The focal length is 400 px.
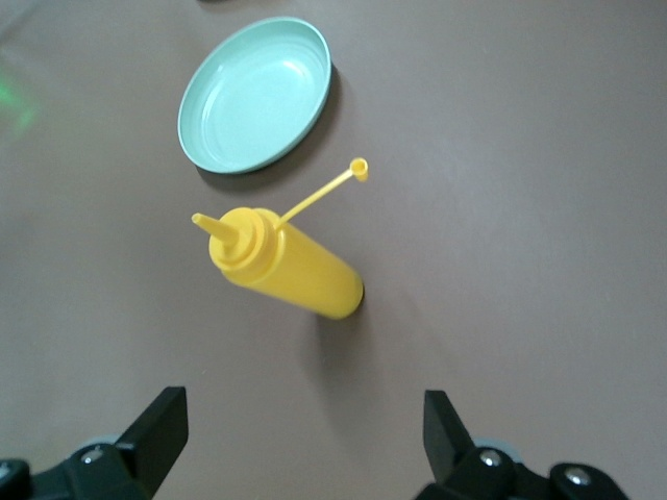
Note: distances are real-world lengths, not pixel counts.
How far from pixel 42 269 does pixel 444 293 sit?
1.709 feet

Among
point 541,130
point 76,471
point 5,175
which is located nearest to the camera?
point 76,471

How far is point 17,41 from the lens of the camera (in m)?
0.79

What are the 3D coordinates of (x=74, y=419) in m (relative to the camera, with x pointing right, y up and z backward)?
(-0.278, -0.179, -0.425)

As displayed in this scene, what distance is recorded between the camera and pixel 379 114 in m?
0.40

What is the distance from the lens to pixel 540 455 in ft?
0.85

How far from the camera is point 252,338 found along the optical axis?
371mm

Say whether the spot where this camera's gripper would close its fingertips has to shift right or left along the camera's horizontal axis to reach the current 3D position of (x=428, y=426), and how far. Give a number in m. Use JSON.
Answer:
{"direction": "right", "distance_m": 0.043}

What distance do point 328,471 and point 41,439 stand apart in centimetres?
34.2

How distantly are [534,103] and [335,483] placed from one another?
1.135 feet

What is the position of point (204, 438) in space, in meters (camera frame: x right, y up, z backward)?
(-0.117, -0.167, -0.358)

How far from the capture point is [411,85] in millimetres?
393

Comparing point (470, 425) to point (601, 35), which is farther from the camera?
point (601, 35)

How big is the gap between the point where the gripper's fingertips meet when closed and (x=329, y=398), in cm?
17.2

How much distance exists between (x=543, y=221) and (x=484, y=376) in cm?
12.5

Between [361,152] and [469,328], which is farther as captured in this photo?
[361,152]

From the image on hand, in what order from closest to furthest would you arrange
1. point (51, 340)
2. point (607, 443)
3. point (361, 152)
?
1. point (607, 443)
2. point (361, 152)
3. point (51, 340)

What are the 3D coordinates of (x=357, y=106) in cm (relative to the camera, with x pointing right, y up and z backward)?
(2.2, 14.8, -41.0)

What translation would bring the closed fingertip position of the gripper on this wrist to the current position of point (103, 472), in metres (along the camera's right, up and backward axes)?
(-0.047, 0.005, 0.064)

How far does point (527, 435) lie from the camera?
10.46 inches

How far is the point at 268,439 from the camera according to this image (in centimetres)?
33.4

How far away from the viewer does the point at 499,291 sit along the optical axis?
0.30m

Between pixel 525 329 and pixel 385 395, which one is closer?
pixel 525 329

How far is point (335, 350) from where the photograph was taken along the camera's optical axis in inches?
13.24

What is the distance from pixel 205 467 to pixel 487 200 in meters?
0.33

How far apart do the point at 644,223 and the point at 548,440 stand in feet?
0.54

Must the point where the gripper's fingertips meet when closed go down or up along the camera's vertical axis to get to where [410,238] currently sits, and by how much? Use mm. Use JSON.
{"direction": "up", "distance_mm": 71}
